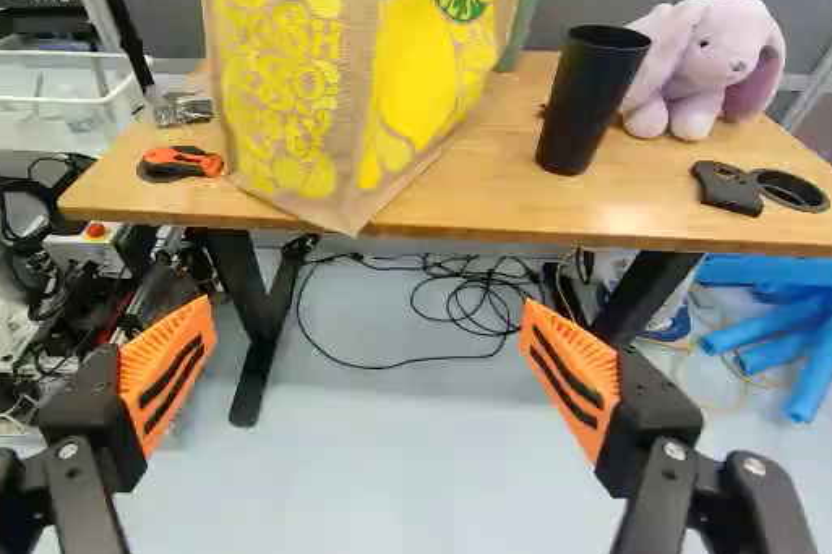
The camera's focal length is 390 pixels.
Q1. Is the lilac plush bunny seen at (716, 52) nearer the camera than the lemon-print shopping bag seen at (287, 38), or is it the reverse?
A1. the lemon-print shopping bag

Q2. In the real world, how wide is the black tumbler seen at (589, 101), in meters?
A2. roughly 0.080 m

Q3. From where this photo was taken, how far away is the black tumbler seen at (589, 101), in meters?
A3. roughly 0.446 m

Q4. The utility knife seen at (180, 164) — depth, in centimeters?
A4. roughly 47.1 cm

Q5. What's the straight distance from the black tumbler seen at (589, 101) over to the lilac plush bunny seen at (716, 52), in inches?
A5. roughly 9.0 in

